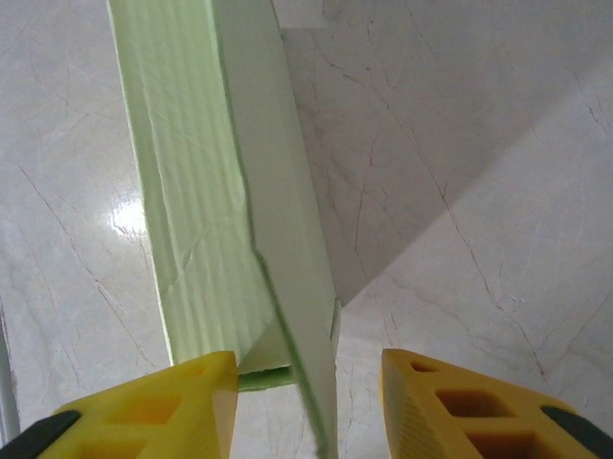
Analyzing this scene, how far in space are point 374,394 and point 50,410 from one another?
18.1cm

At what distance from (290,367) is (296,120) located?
0.125 meters

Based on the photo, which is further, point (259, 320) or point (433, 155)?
point (433, 155)

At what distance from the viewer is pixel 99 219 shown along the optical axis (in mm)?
210

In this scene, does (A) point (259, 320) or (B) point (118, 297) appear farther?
(B) point (118, 297)

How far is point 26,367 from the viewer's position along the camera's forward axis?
21.2 cm

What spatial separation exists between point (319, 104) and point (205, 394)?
0.161 m

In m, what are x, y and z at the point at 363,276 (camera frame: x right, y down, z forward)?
(0.031, 0.023, 0.190)

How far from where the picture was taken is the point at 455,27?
0.189 m

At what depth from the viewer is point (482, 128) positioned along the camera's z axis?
0.186 metres

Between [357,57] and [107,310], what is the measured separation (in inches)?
7.56

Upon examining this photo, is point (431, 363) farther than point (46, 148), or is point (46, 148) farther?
point (46, 148)

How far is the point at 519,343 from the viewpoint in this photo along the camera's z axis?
0.180m

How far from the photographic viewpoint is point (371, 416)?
0.614 feet

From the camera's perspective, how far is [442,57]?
0.621 feet

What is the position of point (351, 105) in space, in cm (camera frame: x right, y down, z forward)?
(2.6, -6.5, 19.4)

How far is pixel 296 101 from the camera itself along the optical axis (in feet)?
0.648
